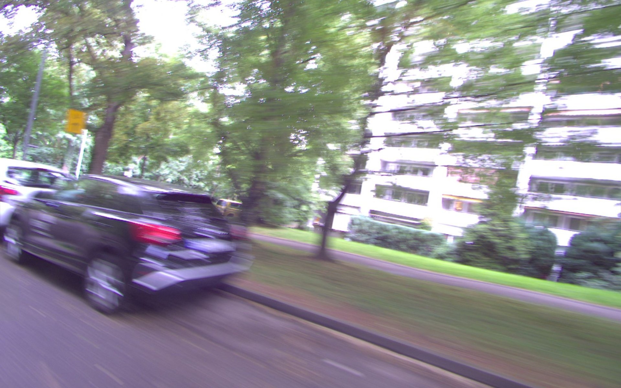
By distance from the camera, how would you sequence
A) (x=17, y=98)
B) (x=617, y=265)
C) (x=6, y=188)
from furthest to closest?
(x=17, y=98) → (x=617, y=265) → (x=6, y=188)

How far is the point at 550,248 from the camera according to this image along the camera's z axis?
709 inches

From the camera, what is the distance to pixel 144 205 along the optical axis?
12.1 feet

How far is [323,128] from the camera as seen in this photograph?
794 centimetres

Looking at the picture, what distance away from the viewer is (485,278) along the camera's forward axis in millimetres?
11032

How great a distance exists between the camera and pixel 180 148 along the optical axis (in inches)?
1016

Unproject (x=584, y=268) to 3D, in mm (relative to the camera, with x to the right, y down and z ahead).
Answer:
(14507, 3388, 17008)

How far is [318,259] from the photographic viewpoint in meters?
9.01

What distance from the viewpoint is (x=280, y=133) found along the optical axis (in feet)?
20.5

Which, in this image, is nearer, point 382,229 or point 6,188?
point 6,188

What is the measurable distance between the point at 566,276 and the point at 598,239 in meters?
2.56

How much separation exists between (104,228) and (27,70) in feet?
67.5

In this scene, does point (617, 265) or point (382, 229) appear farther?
point (382, 229)

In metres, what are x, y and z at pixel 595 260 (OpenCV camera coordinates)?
(15.08, 2.93, 16.94)

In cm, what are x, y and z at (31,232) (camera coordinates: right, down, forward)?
(-402, 41, 456)

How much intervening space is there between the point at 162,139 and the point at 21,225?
1839cm

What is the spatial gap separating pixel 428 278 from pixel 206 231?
8244mm

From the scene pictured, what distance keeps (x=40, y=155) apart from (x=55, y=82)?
24.2 metres

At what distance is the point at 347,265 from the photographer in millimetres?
9652

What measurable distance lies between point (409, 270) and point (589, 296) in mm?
5418

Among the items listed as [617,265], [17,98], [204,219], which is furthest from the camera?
[17,98]

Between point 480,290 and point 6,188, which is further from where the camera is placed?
point 480,290

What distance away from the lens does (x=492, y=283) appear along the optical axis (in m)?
10.6
